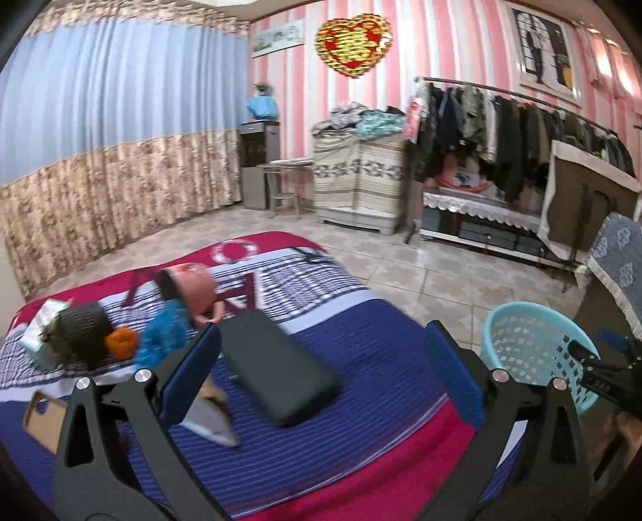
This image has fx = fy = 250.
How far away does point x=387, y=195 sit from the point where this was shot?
1.9 metres
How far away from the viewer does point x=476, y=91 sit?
1.3 metres
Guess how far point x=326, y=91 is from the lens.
2.2 metres
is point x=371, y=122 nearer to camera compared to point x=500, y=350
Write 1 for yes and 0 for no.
0
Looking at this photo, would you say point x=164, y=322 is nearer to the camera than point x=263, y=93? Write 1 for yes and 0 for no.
1
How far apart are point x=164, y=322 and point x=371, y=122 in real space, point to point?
1.9 metres
